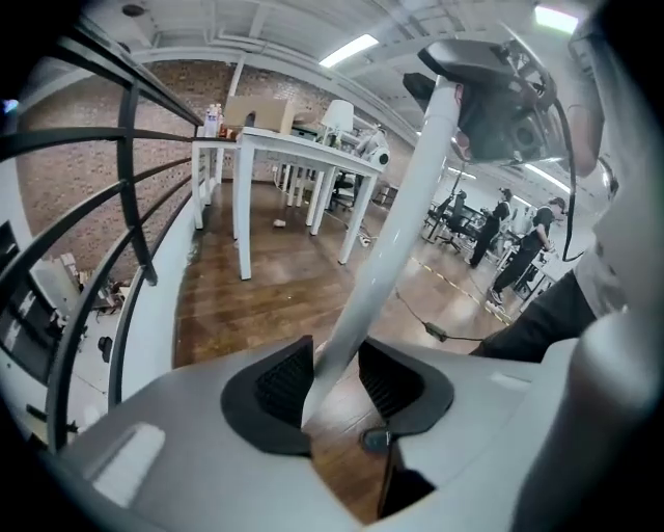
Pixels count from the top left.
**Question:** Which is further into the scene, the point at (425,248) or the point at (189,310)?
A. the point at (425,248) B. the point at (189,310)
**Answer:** A

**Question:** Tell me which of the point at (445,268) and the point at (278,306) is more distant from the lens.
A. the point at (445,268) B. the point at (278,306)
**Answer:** A

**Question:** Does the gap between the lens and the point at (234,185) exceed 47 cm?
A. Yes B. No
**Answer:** A

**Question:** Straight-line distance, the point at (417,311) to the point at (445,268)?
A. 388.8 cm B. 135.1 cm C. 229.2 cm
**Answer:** B

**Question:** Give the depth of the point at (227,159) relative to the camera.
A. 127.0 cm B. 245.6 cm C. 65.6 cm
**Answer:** B

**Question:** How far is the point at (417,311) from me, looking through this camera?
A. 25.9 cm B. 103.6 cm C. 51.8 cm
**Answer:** B

